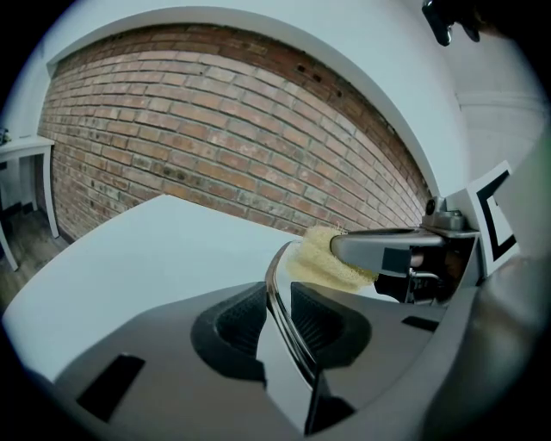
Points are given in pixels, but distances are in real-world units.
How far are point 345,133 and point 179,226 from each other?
0.67 metres

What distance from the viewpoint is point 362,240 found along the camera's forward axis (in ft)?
0.34

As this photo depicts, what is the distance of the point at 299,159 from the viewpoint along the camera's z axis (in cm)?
47.4

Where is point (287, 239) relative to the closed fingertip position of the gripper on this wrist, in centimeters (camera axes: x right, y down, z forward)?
(2.6, 1.2, 29.5)

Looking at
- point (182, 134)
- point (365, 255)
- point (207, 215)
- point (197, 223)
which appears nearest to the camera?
point (365, 255)

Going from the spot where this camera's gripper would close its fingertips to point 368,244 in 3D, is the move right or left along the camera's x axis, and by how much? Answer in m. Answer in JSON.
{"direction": "right", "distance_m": 0.072}

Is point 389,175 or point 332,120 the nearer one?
point 332,120

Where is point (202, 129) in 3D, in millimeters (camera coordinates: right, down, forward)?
(-260, -313, 364)

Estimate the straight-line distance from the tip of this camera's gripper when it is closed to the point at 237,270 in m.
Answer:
0.12

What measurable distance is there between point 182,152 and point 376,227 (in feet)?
3.50

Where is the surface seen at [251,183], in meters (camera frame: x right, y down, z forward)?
(-0.095, -0.135, 0.471)

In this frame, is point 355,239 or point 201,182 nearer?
point 355,239

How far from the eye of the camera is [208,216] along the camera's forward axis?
0.32 metres

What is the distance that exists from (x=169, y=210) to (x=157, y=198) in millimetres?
73

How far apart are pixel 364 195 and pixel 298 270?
64.3 centimetres

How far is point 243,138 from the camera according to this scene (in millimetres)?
407

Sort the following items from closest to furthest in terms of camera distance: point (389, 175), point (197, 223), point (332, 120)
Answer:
point (197, 223) < point (332, 120) < point (389, 175)

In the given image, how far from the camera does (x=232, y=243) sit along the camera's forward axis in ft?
0.87

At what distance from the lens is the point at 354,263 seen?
0.11m

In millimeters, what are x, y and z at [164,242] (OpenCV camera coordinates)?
(-184, 38, 173)

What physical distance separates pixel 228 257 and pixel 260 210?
31.2 cm

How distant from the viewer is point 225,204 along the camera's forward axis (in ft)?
1.57

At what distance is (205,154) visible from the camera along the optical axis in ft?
1.31

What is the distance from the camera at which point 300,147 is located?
18.05 inches

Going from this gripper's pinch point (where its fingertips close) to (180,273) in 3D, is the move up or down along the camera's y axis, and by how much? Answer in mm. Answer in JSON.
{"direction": "down", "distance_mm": 20}

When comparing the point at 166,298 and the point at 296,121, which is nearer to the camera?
the point at 166,298

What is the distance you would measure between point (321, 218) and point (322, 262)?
1.580 ft
